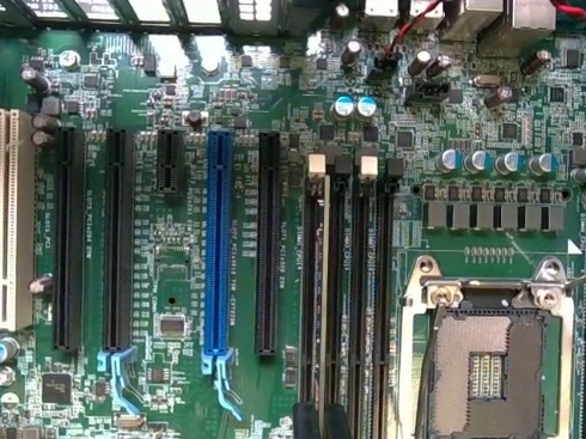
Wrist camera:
Q1. How far would I have to move to get from the empty CPU socket at pixel (489, 371) to the spot at pixel (268, 81) in a straight line?
A: 22.2 centimetres
B: 15.7 centimetres
A1. B

Q2. In this picture, how far from the camera is the white end clip at pixel (318, 164)?
A: 9.8 centimetres
B: 18.2 centimetres
A2. B

Q3. is the empty CPU socket at pixel (489, 371) further away than 9 centimetres from cam
A: No
B: Yes
A3. B

Q4. How far into the scene is the ram at pixel (323, 294), counting from the camera?
A: 11.0 centimetres
B: 19.6 centimetres
A4. B

Q5. Find the distance between the spot at pixel (48, 281) and the camera.
A: 10.0 centimetres
B: 5.4 centimetres
C: 2.9 centimetres
D: 18.6 centimetres
A5. D

Q6. What's the depth of the spot at pixel (156, 146) in this frame?
A: 19.7 centimetres
B: 9.7 centimetres
A6. A

Q7. Need depth of the spot at pixel (468, 351) from the camera.
A: 30.3 centimetres
B: 20.0 centimetres
C: 45.8 centimetres
A7. B

Q8. Range to the spot at pixel (329, 392)?
A: 19.5 centimetres
B: 10.2 centimetres
A8. A

